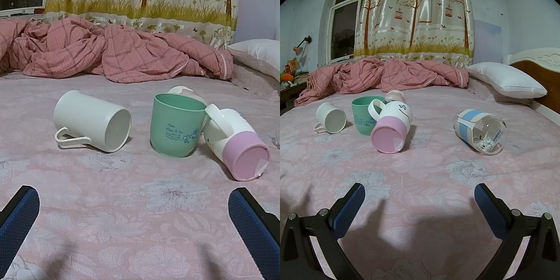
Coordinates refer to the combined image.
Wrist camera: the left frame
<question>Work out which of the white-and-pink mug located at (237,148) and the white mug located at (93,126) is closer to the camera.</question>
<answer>Closer: the white-and-pink mug</answer>
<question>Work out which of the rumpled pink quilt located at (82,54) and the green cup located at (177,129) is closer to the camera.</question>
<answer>Closer: the green cup</answer>
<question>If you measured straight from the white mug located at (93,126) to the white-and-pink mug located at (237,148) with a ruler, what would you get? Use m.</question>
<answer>Looks like 0.21 m.</answer>
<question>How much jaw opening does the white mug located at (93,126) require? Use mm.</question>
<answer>That'd be about 77 mm.</answer>
